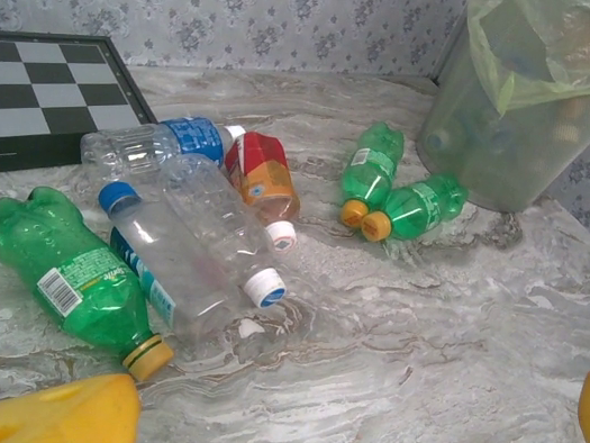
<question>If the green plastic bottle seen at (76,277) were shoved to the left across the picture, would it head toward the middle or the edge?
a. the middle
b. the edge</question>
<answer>b.</answer>
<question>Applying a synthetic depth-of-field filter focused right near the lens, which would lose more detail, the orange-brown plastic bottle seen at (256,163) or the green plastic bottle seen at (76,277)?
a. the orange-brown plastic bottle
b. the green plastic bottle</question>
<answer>a.</answer>
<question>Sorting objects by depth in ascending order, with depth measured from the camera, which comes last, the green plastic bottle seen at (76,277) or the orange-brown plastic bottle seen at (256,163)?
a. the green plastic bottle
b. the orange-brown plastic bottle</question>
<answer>b.</answer>
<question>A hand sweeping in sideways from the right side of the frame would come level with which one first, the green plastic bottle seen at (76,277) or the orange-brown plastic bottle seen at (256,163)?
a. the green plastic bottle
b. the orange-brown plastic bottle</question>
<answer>b.</answer>
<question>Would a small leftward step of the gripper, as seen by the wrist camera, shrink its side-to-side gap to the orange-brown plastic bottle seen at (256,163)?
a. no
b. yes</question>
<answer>b.</answer>
